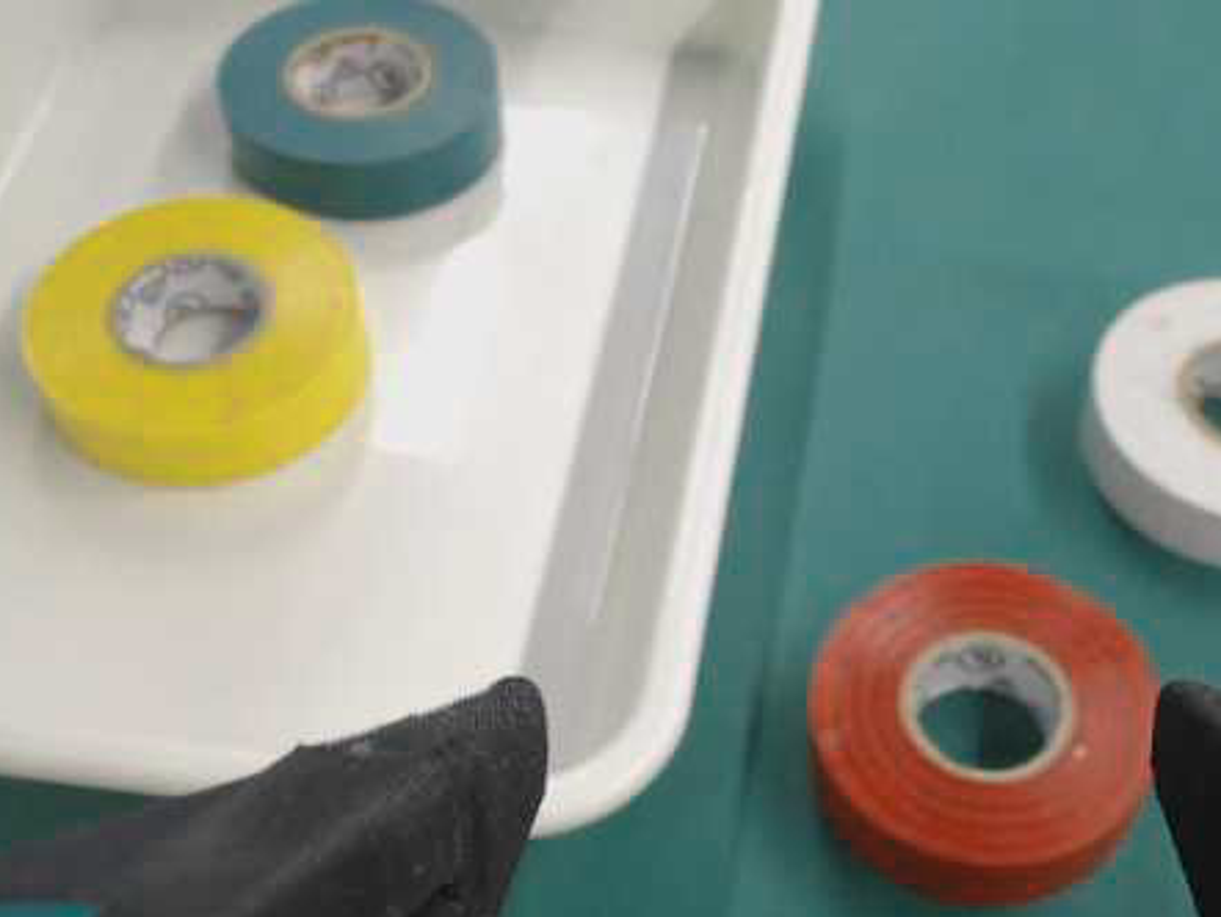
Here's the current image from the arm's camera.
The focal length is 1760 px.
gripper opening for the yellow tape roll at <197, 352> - 0.07 meters
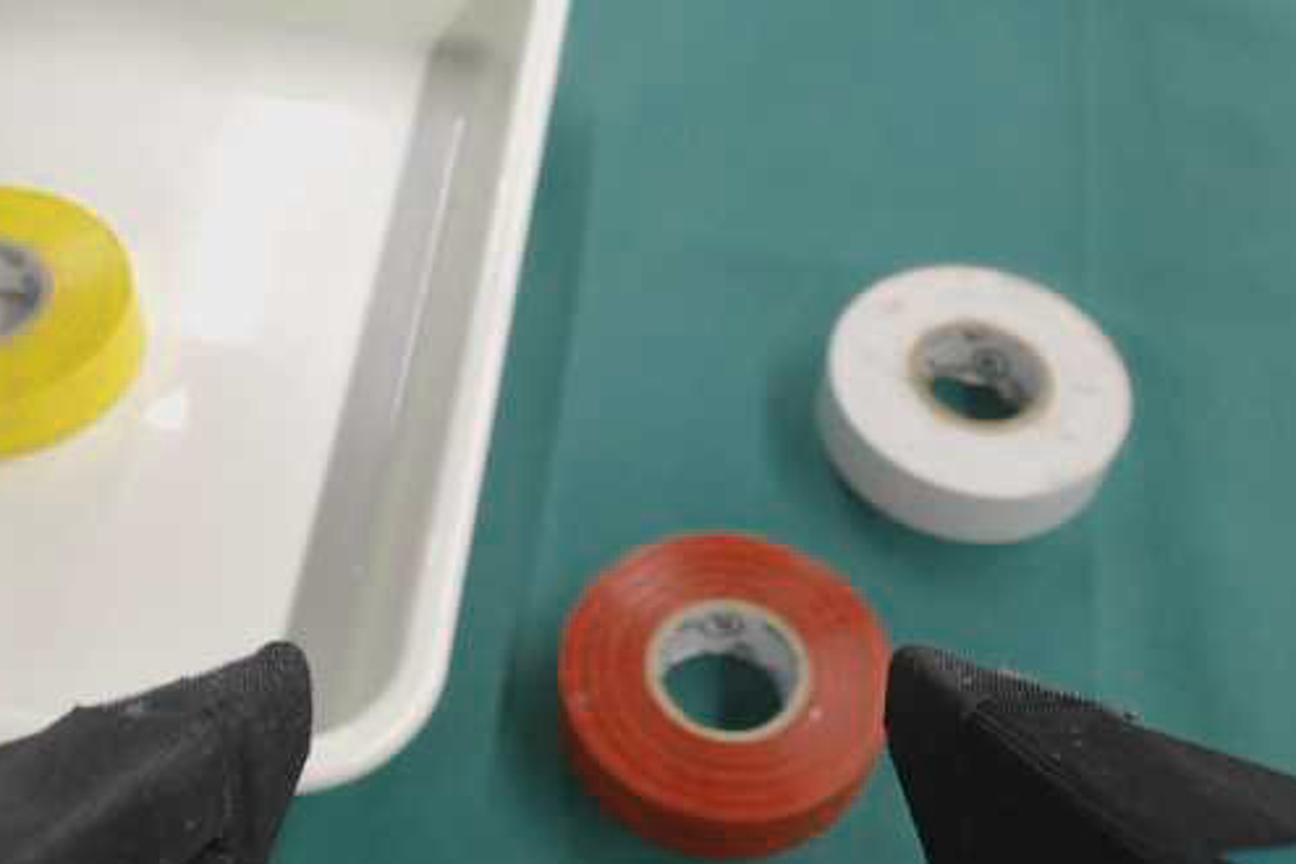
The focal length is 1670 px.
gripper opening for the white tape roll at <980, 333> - 0.07 meters
